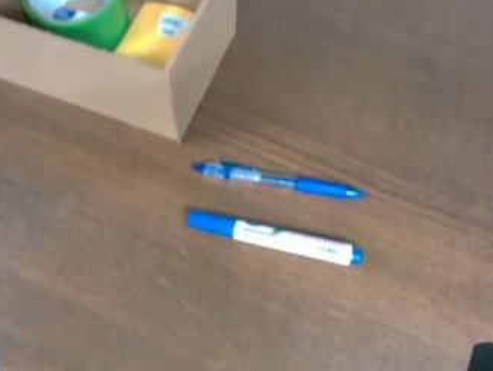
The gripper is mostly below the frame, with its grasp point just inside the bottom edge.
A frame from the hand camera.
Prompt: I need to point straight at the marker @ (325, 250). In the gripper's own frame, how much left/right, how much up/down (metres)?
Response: The gripper should go 0.070 metres to the right and 0.133 metres down.

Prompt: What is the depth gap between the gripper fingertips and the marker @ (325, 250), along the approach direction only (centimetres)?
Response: About 25.2 centimetres, forward only.

